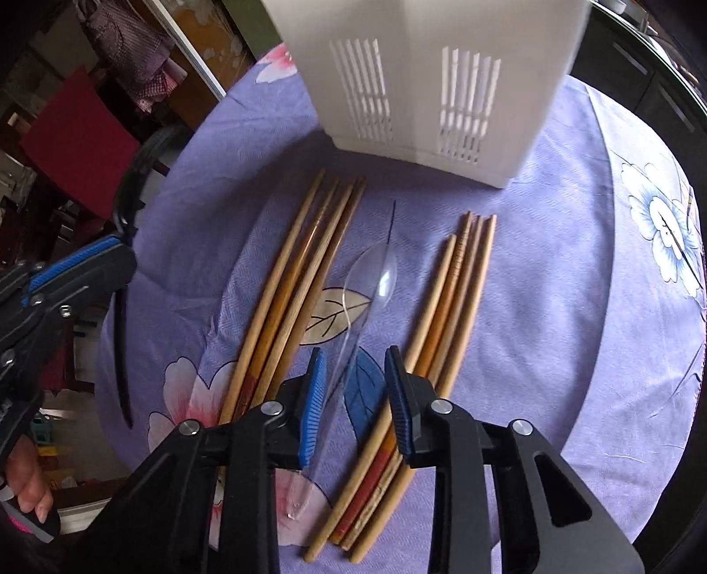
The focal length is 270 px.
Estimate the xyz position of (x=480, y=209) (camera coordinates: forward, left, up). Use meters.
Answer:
(0.153, -0.082, 0.052)

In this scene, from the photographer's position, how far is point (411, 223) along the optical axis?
16.0cm

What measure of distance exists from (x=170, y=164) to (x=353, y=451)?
75.97 inches

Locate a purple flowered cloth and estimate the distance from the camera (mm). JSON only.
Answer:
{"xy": [575, 265], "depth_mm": 131}

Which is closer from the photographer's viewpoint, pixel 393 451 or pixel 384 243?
pixel 393 451

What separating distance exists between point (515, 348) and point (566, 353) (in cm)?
3.8

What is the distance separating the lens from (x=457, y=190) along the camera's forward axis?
159 millimetres

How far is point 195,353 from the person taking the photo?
170mm

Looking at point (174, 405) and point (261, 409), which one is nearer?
point (261, 409)

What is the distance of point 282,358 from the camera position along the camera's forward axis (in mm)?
154

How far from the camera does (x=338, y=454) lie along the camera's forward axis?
137mm

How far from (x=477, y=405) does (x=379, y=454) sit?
6.0cm

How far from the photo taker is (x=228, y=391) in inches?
6.14

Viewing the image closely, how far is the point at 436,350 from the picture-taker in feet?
0.455

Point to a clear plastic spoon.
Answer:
[371, 283]

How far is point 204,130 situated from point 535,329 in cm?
35.9

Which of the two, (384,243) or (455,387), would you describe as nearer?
(455,387)

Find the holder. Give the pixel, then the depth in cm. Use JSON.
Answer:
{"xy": [424, 75], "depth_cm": 9.3}

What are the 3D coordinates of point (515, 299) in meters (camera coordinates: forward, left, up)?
(0.137, -0.095, -0.004)

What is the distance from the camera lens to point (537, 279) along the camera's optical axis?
0.135 metres
